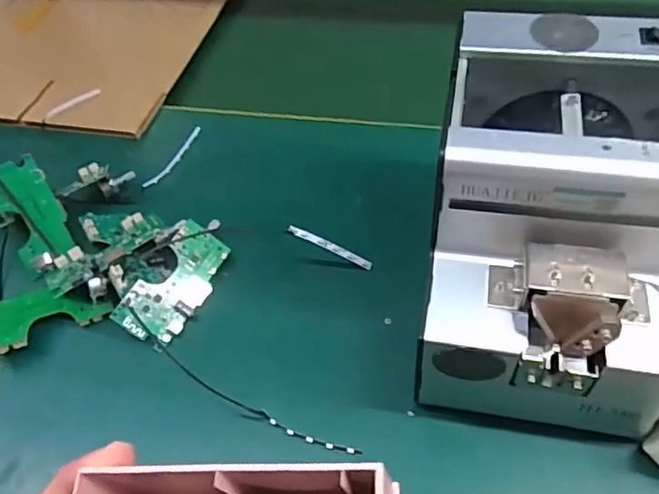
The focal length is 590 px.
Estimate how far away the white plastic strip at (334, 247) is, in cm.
40.1
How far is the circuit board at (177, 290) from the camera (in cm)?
39.9
